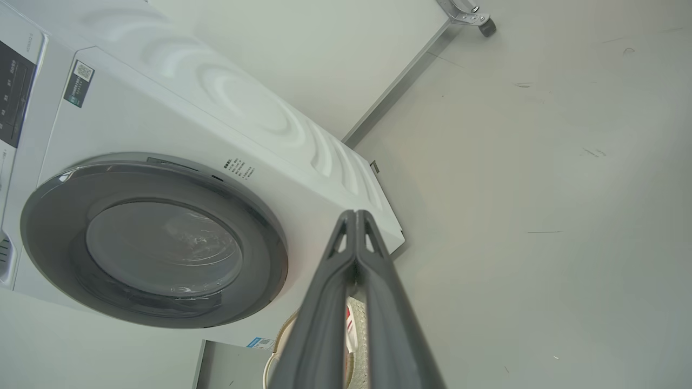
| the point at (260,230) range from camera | 46.8 cm |
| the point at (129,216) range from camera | 47.6 cm |
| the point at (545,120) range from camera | 52.6 cm |
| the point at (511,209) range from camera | 49.1 cm |
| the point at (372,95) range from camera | 99.4 cm |
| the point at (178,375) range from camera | 112.1 cm |
